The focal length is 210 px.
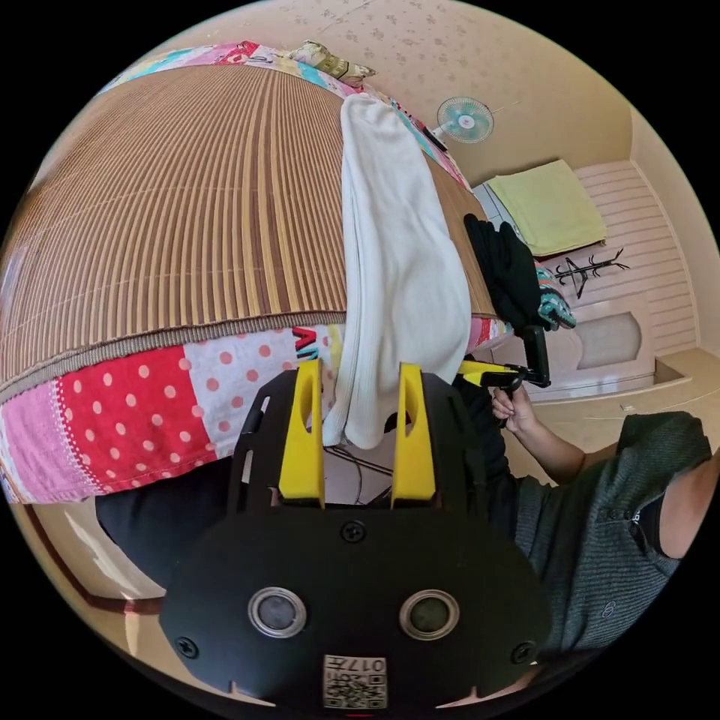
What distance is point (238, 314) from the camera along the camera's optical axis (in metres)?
0.169

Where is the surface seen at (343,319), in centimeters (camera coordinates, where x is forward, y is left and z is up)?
(25.1, 2.5, 5.6)

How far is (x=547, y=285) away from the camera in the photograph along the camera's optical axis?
26.10 inches

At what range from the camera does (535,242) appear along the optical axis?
1422 mm

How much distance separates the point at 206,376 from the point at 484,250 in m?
0.876

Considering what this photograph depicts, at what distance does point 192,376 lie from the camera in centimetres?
14.6

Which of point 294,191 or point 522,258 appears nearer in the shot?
point 294,191

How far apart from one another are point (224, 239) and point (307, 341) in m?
0.140

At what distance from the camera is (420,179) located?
0.411 m

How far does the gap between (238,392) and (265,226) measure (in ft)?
0.577

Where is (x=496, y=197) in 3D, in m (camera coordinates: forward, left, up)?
(1.483, -1.329, 1.703)

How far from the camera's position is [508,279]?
1.975 feet

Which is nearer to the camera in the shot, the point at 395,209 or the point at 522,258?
the point at 395,209

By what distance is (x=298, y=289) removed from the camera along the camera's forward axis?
0.207 m

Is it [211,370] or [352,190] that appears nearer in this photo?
[211,370]

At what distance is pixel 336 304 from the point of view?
0.241 metres

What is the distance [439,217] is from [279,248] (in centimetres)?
40.4
